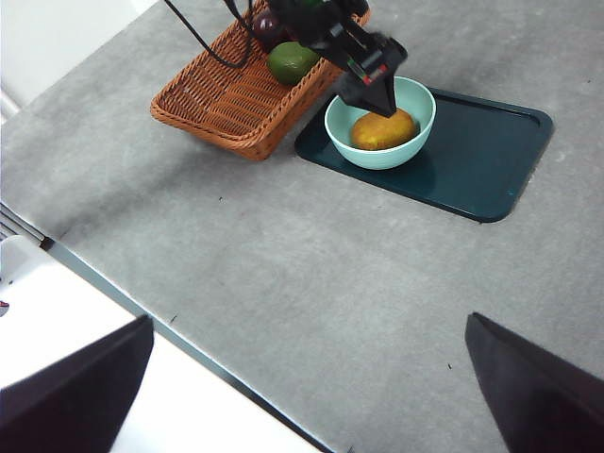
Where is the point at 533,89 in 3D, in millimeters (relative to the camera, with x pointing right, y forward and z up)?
(268, 512, 163)

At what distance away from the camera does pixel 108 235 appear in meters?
0.530

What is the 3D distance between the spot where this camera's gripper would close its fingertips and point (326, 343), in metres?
0.282

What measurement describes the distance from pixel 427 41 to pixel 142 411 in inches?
22.71

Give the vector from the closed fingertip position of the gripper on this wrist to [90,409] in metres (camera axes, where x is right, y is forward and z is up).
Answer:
(-0.049, -0.030, -0.011)

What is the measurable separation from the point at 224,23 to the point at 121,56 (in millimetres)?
197

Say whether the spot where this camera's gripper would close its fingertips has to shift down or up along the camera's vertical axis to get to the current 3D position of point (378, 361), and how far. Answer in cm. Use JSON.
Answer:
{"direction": "down", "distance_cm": 9.0}

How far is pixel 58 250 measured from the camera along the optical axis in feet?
1.766

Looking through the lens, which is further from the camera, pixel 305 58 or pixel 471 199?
pixel 305 58

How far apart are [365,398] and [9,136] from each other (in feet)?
2.321

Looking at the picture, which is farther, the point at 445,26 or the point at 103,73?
the point at 103,73

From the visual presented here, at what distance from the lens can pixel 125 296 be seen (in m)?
0.476

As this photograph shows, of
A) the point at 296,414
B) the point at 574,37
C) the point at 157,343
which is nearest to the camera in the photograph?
the point at 296,414

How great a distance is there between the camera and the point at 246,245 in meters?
0.475

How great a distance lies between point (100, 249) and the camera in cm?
52.0

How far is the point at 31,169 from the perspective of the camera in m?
0.641

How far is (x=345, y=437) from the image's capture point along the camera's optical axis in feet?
1.137

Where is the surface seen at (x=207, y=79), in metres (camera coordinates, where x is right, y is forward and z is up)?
(-0.146, 0.607, 0.207)

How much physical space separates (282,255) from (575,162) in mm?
319

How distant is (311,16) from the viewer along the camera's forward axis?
14.74 inches

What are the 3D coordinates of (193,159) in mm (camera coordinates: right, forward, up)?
(-156, 576, 90)

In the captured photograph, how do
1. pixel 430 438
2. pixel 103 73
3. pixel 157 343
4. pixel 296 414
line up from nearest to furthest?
1. pixel 430 438
2. pixel 296 414
3. pixel 157 343
4. pixel 103 73

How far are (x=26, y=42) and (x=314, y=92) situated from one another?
3.827 ft

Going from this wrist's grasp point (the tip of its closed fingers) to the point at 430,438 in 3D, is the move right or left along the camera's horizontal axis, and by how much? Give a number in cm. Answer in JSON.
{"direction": "right", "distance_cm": 9.3}

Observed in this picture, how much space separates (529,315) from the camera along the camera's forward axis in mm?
368

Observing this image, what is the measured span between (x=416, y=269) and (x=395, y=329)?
6.5 centimetres
